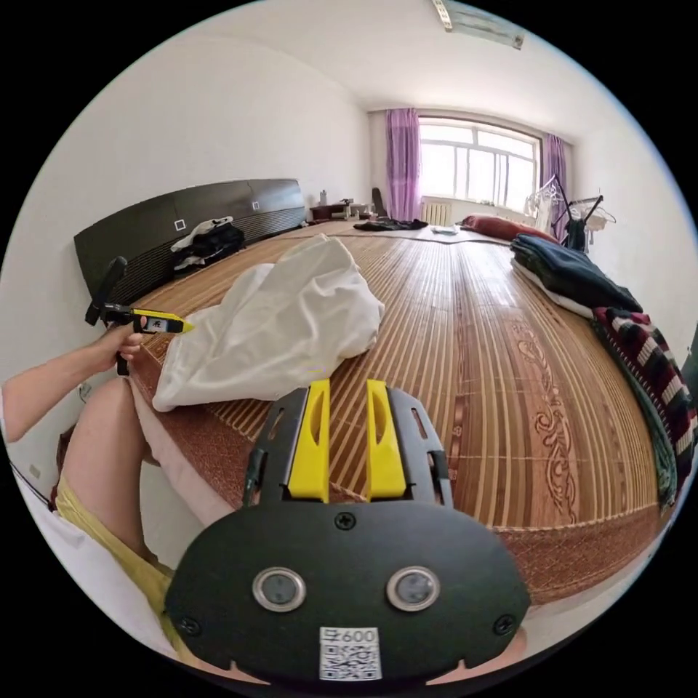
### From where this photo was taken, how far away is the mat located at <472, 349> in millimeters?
I'd estimate 262 mm.

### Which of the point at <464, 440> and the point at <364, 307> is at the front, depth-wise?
That's the point at <464, 440>.

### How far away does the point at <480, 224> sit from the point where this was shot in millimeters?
It's roughly 977 mm from the lens.

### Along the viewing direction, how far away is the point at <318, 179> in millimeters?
Roughly 1961 mm from the viewpoint.

